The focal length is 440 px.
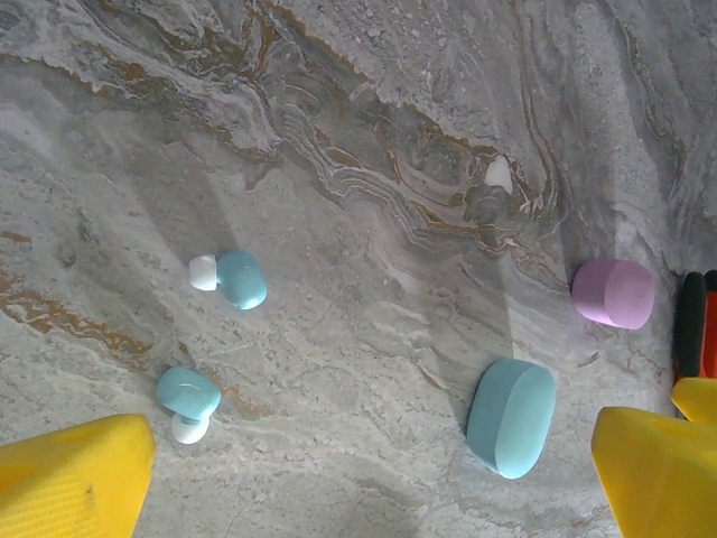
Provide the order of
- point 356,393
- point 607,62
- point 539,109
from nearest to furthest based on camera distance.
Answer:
point 356,393 → point 539,109 → point 607,62

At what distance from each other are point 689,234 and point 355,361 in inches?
12.54

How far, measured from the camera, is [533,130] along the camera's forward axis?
9.57 inches

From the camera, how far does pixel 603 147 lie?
27.9 cm

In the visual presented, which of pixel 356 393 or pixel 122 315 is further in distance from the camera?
pixel 356 393

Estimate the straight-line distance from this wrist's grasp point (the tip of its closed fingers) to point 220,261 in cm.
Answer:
8.6

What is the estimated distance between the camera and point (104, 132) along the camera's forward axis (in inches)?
5.42

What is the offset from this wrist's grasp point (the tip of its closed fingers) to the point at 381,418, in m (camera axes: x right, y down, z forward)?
(0.007, 0.035, 0.113)

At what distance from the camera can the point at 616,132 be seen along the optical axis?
0.286 metres

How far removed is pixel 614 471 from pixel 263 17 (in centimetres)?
17.5

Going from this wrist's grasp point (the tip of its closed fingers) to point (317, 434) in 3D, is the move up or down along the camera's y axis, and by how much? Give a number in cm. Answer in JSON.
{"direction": "down", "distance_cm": 3.6}

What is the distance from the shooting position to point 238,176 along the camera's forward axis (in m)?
0.161

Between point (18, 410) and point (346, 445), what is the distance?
0.400 feet

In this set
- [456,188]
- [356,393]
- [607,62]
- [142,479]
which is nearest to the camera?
[142,479]

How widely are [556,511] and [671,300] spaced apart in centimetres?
18.9

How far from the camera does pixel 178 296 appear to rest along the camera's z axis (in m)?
0.154

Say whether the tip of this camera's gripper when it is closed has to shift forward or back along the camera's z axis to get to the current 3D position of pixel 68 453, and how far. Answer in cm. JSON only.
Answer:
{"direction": "back", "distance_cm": 2.0}

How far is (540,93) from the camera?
0.244m

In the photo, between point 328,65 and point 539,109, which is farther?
point 539,109

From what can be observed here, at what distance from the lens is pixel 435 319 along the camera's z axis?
21.8 cm

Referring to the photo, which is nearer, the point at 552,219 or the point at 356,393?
the point at 356,393

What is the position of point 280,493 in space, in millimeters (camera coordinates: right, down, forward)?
(-35, 93, 182)

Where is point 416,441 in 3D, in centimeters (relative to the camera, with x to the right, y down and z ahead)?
(2.6, 8.5, 21.8)

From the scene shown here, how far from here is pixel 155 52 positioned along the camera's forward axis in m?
0.143

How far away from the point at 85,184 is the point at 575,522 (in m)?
0.351

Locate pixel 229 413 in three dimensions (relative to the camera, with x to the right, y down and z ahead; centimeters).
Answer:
(-5.1, 5.5, 16.7)

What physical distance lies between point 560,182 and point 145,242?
0.739ft
